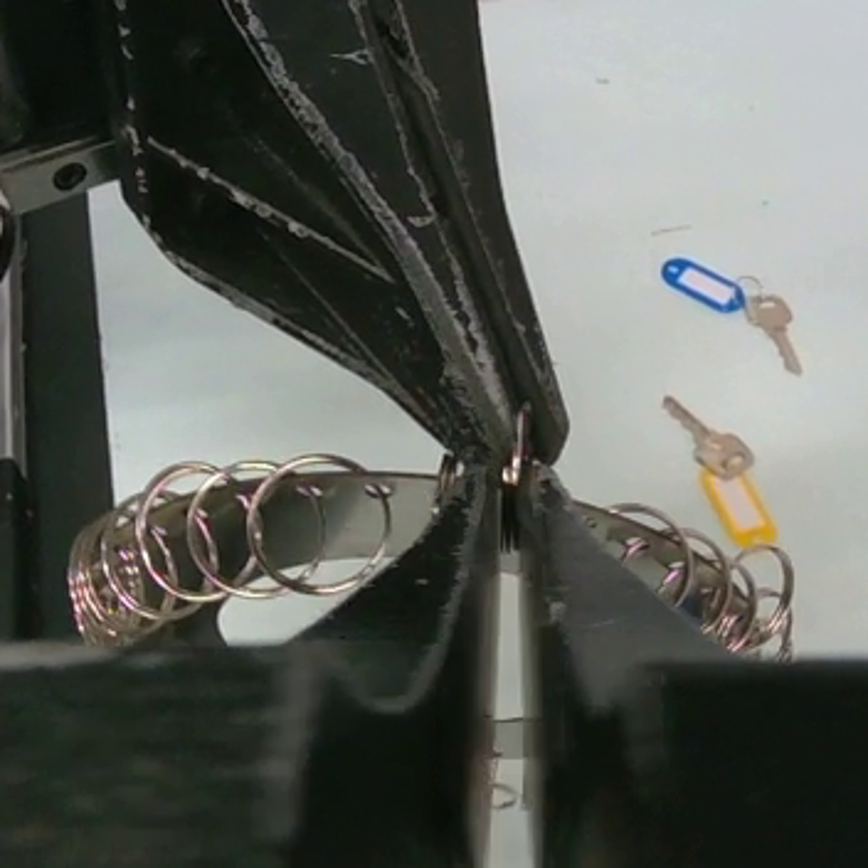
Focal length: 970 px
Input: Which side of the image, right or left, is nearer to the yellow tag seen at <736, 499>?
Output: right
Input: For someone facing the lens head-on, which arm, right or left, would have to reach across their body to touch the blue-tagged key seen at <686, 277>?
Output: right
